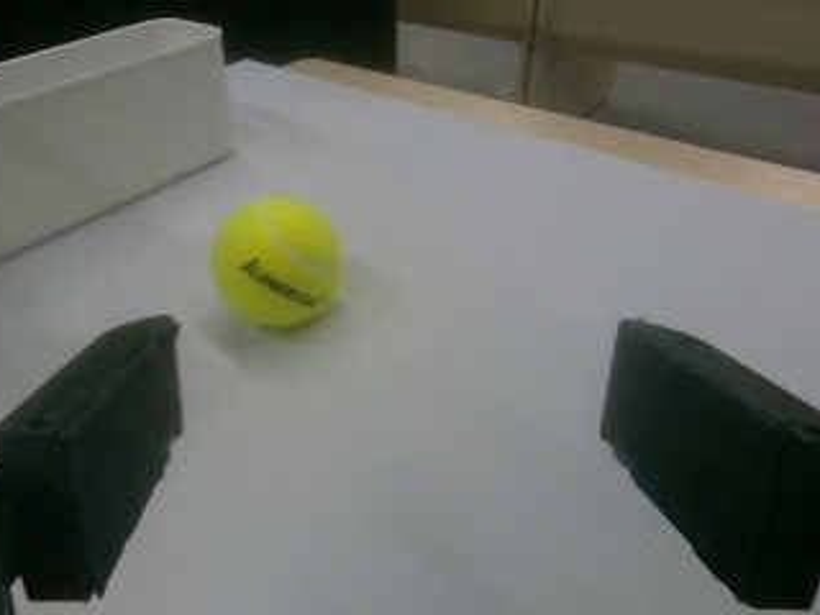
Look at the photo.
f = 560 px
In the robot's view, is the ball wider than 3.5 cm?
Yep.
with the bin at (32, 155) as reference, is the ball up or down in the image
down
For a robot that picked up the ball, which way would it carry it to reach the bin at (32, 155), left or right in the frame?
left
